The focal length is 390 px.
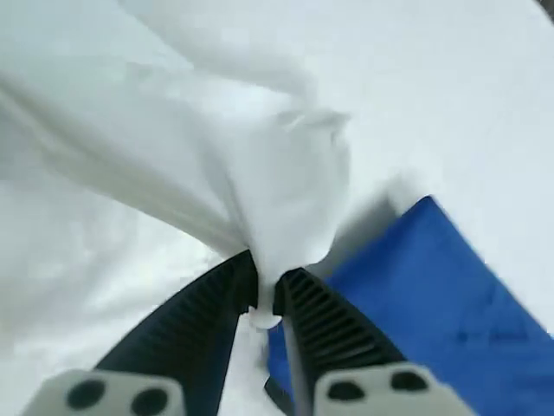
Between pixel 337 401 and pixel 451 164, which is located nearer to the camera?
pixel 337 401

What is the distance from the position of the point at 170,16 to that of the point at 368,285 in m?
0.181

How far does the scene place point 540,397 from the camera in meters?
0.273

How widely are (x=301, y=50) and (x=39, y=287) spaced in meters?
0.194

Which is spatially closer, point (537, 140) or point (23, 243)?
point (23, 243)

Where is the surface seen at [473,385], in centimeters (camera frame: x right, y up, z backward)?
(13.2, -12.0, -25.9)

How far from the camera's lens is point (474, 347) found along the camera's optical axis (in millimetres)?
256

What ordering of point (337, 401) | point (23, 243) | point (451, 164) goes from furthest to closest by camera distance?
1. point (451, 164)
2. point (23, 243)
3. point (337, 401)

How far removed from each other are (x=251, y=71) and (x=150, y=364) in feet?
0.588

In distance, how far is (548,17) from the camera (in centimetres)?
27.1

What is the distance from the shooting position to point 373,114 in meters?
0.244

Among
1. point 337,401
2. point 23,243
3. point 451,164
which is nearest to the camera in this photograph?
point 337,401

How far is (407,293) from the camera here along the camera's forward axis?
8.93 inches

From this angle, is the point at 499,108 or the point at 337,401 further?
the point at 499,108

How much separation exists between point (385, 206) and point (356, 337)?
166 mm

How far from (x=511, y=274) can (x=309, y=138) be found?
0.177 meters

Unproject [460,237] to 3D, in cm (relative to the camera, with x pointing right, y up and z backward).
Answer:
(11.7, -2.1, -24.4)

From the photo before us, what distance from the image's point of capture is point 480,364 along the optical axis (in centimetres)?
25.9

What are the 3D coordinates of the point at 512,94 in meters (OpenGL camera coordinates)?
(0.162, 0.074, -0.267)

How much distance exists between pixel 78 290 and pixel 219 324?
0.147m

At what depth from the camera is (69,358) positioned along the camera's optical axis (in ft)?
0.697

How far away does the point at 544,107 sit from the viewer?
27.4 cm

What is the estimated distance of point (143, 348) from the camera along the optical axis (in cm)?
8.7
